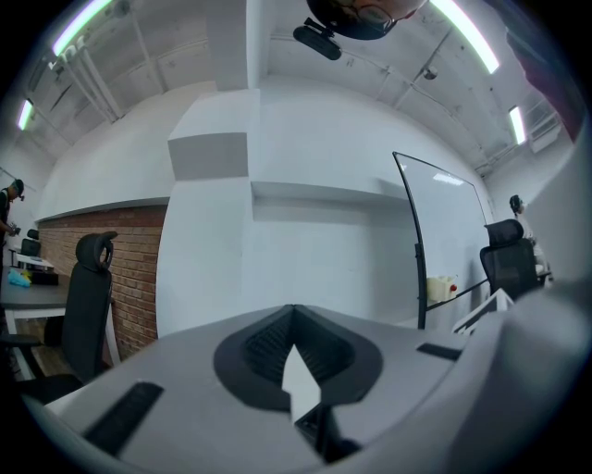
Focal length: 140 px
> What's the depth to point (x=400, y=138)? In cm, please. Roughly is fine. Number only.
106
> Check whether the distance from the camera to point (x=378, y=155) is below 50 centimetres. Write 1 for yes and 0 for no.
0
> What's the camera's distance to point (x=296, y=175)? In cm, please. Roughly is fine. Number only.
69
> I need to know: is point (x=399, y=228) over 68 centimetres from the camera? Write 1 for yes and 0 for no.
1
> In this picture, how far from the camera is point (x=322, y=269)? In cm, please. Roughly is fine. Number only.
75
